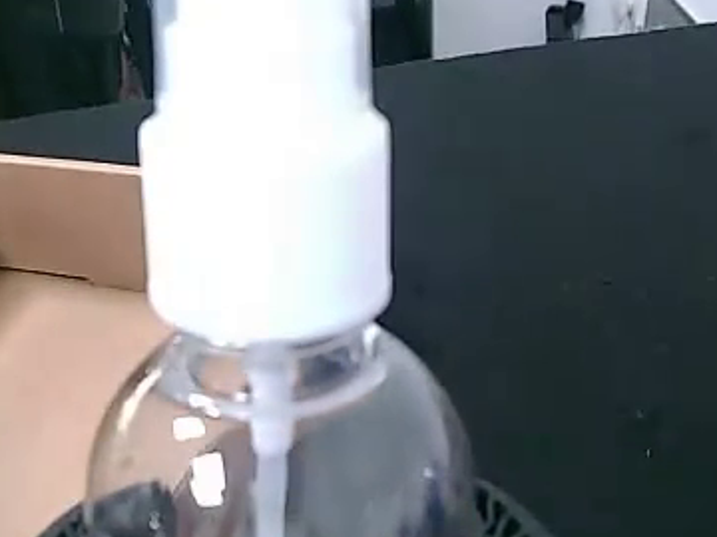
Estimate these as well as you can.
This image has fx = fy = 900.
**Question:** What's the length of the vector from point (694, 466) to point (30, 34), in centimetres? Answer in a sentence.
**Answer:** The distance of point (694, 466) from point (30, 34) is about 71.4cm.

**Question:** Can you tell me whether point (241, 116) or point (96, 309) is closer to the camera? Answer in a sentence.
**Answer:** Of point (241, 116) and point (96, 309), the camera is closer to point (241, 116).

**Question:** I'd like to know which is nearer the camera: point (508, 82) or point (30, 34). Answer in a sentence.
**Answer:** Of point (508, 82) and point (30, 34), the lower depth value goes to point (508, 82).

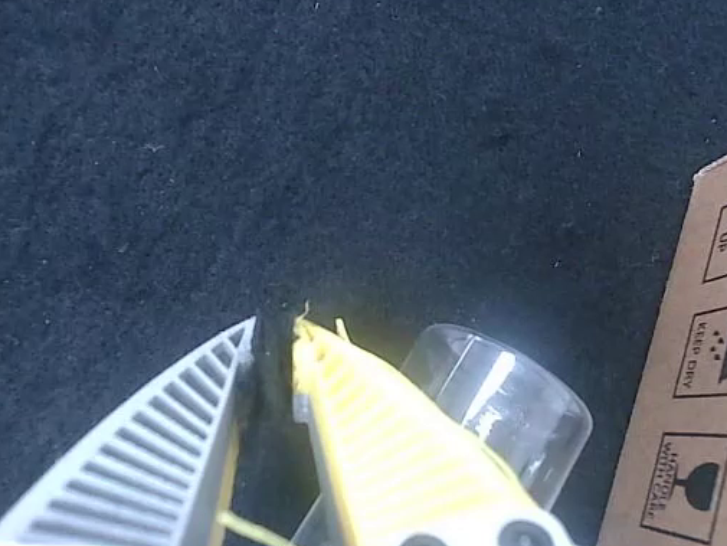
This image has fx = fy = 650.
**Question:** What's the length of the vector from point (29, 30) to point (344, 378), in centimetres? Answer in a sentence.
**Answer:** The distance of point (29, 30) from point (344, 378) is about 12.8cm.

**Question:** Can you tell me whether point (612, 525) or point (344, 378) is closer to the camera? Answer in a sentence.
**Answer:** Of point (612, 525) and point (344, 378), the camera is closer to point (344, 378).

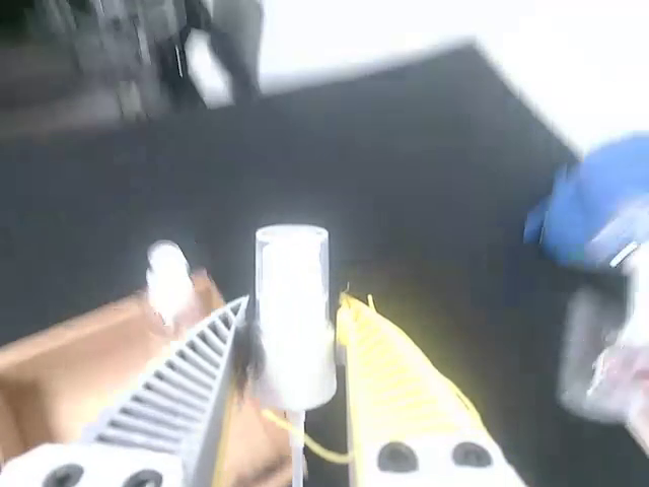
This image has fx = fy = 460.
**Question:** What's the length of the vector from the box wall at (61, 356) to point (170, 379), in centimetres? Answer in a sentence.
**Answer:** The distance of the box wall at (61, 356) from point (170, 379) is about 32.7cm.

**Question:** Can you tell me whether point (613, 86) or the box wall at (61, 356) is closer to the camera? Answer in a sentence.
**Answer:** Of point (613, 86) and the box wall at (61, 356), the camera is closer to the box wall at (61, 356).

